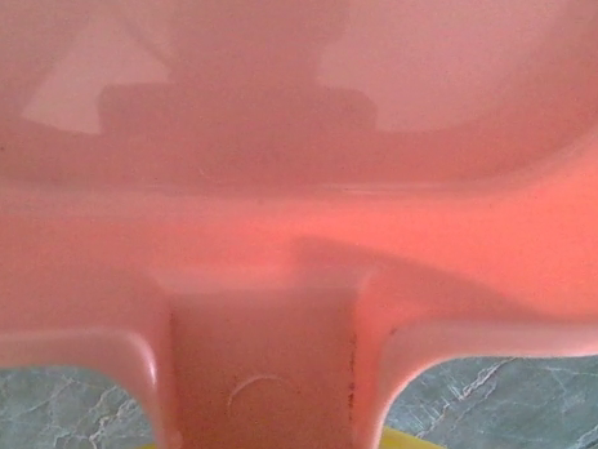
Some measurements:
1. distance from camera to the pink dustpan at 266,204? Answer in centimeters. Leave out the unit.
7.3
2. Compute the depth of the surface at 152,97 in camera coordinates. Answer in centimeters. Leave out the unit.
7.4
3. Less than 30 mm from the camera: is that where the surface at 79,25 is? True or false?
False
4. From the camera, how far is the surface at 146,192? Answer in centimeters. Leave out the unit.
7.6
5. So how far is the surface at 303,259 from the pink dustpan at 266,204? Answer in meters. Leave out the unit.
0.014
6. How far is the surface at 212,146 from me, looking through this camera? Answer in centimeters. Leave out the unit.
7.6
